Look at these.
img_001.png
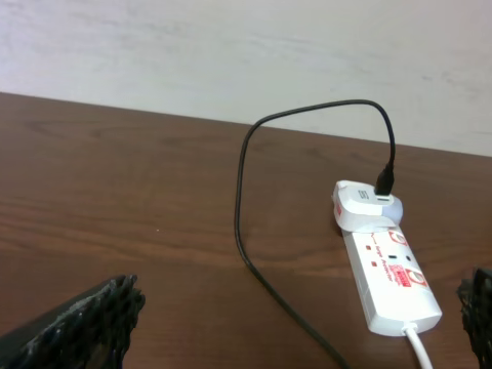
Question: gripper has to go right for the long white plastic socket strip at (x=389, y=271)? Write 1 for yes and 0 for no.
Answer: 1

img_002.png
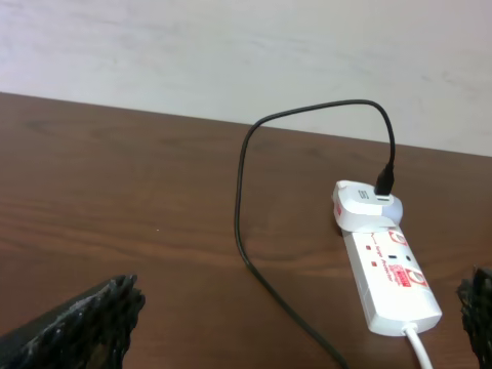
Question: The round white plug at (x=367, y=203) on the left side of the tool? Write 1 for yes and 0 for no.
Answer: 0

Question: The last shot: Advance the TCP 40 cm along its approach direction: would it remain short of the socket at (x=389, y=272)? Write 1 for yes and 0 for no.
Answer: 0

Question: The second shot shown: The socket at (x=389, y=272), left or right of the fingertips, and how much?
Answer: right by 8.6 cm

